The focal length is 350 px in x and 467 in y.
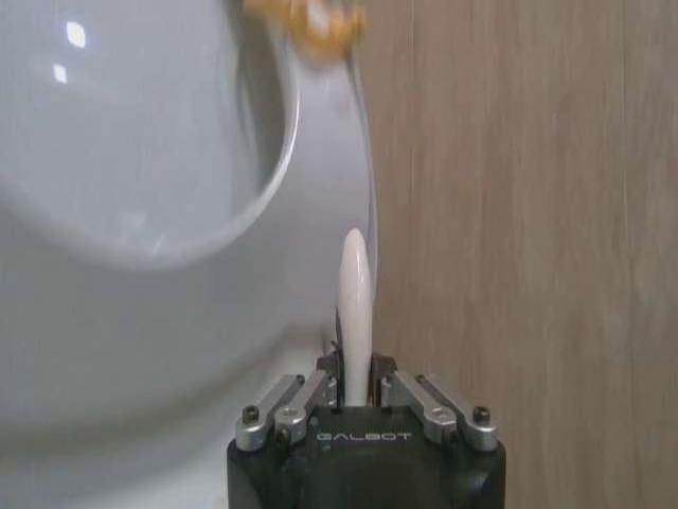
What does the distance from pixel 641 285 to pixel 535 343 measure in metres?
0.115

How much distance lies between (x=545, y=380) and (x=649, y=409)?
9.6 cm

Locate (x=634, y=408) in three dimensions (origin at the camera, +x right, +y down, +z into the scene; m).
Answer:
(0.311, 0.119, 0.358)

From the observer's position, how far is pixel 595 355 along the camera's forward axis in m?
0.383

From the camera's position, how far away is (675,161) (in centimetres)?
35.2

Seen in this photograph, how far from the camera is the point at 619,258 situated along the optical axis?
376mm

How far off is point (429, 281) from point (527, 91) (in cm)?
23.3

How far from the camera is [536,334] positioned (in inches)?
16.64

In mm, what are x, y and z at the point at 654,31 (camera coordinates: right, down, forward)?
(343, -186, 371)

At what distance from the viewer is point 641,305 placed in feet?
1.183

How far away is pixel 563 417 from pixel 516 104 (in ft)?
0.991

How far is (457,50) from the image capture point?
51.9 centimetres

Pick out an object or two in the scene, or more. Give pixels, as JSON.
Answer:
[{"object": "white handle", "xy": [356, 296]}, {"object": "lid", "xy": [126, 137]}]

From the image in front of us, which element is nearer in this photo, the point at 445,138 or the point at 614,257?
the point at 614,257

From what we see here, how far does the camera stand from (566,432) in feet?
1.298

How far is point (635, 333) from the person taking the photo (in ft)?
1.188

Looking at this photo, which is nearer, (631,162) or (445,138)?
(631,162)

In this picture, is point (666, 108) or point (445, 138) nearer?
point (666, 108)
